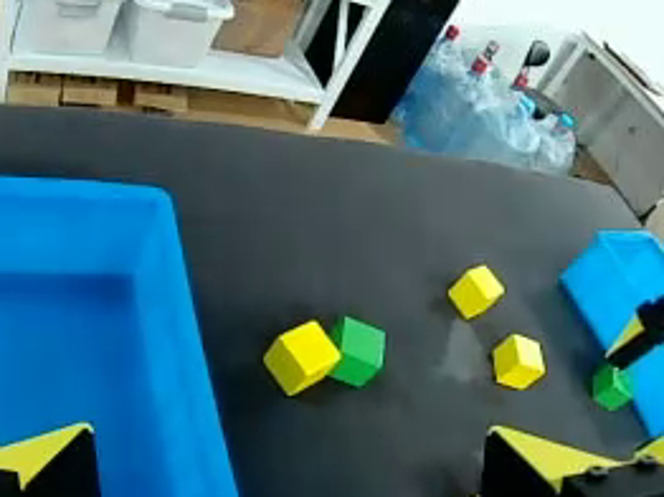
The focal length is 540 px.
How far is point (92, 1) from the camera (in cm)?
127.1
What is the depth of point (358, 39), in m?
1.667
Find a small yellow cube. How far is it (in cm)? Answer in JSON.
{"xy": [520, 361], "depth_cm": 38.2}
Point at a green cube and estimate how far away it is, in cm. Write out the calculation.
Location: (361, 343)
Edge pixels: (356, 386), (359, 321)
Apparent size = sqrt((359 - 356)^2 + (386 - 321)^2) = 65 px
True size ≈ 4.3 cm
Distance from the camera = focal length * true size / apparent size = 540 * 4.3 / 65 = 35.7 cm
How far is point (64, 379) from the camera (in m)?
0.265
